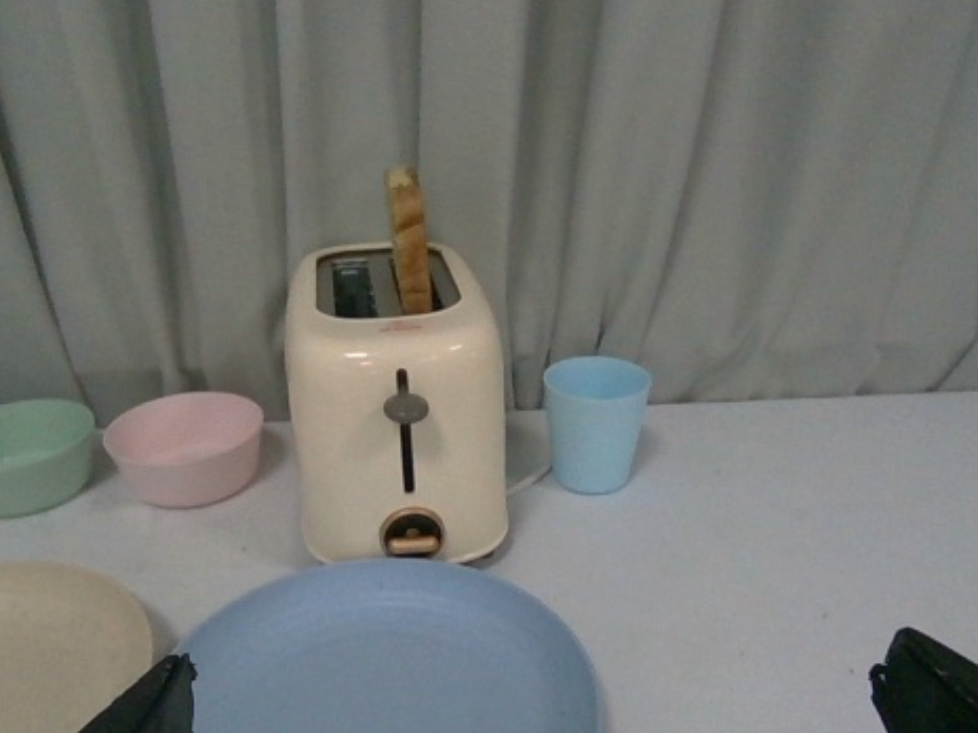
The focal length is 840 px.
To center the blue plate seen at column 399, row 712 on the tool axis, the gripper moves 1.1 inches left and 10.3 inches down.
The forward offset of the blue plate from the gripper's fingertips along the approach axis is 9.5 inches.
